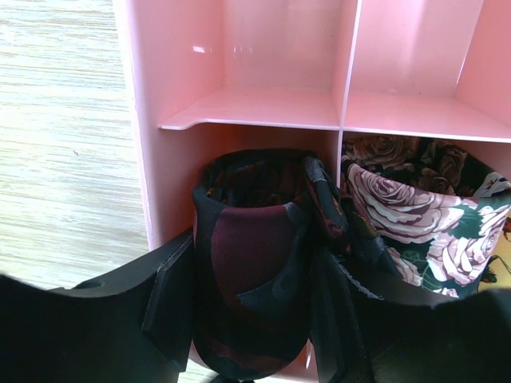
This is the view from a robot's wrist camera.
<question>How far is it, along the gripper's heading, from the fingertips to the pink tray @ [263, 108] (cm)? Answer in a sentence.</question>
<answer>Projected onto the approach axis, the distance from the fingertips to the pink tray @ [263, 108] comes to 1.7 centimeters.</answer>
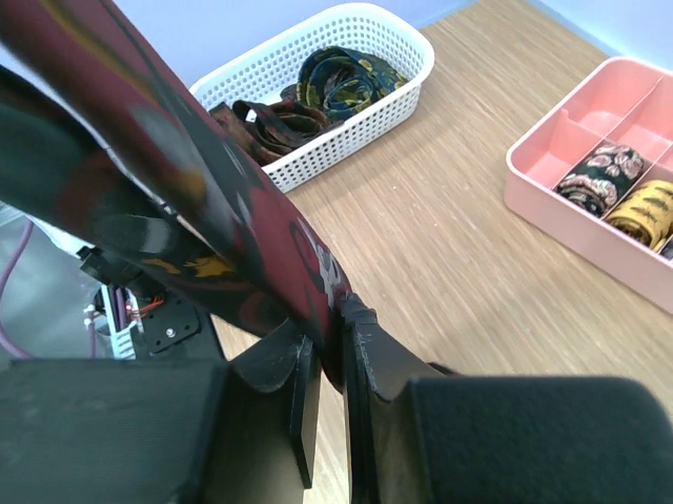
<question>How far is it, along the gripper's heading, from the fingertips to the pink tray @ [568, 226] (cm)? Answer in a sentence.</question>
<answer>Projected onto the approach axis, the distance from the fingertips to the pink tray @ [568, 226] comes to 23.2 centimeters.</answer>
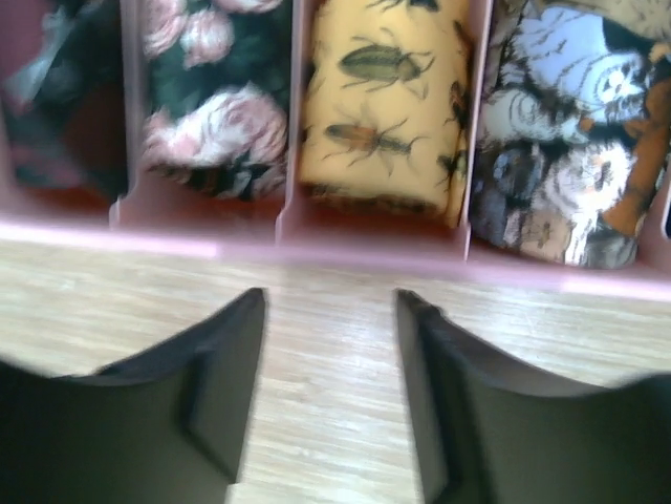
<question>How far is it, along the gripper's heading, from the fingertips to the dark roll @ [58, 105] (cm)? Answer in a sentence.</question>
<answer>Projected onto the approach axis, the distance from the fingertips to the dark roll @ [58, 105] comes to 3.7 centimeters.</answer>
